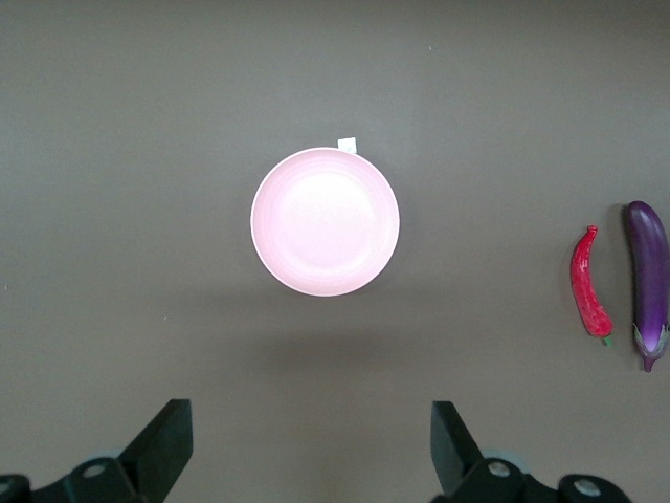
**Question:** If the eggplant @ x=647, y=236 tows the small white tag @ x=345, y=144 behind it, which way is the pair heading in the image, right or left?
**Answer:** Right

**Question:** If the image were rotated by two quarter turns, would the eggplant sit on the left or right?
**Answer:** Left

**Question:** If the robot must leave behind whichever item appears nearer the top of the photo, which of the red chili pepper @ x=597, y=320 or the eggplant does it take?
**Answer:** The red chili pepper

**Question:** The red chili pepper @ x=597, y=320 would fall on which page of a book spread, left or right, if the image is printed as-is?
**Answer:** Right

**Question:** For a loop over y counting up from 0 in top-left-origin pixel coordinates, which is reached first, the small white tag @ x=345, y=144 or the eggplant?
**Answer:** The small white tag

